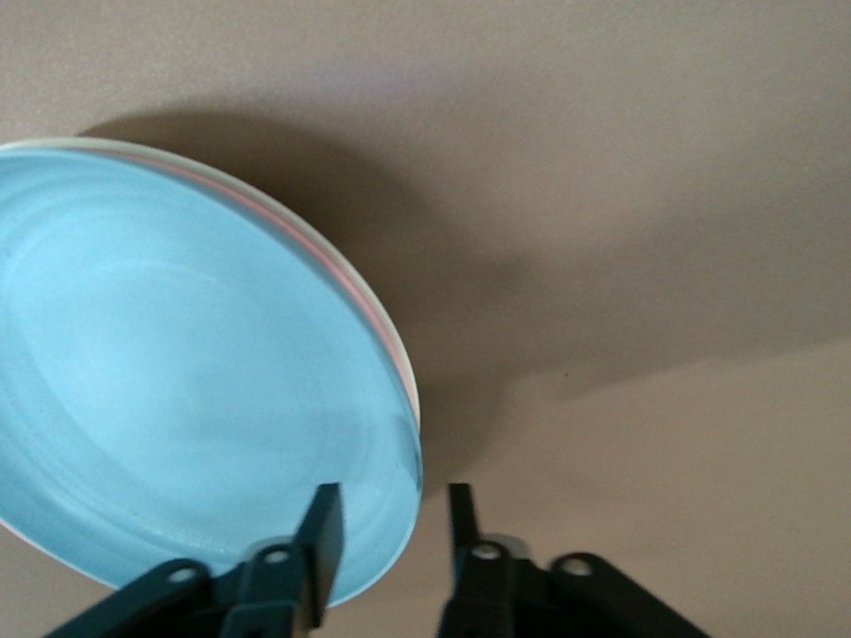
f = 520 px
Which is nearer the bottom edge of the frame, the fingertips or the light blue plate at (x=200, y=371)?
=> the fingertips
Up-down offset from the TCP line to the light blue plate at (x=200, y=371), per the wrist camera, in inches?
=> up by 1.5in
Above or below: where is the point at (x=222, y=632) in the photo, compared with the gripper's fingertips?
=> below
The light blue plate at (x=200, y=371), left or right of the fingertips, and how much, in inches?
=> left by 3.0in
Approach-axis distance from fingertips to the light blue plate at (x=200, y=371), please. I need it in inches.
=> 1.4in
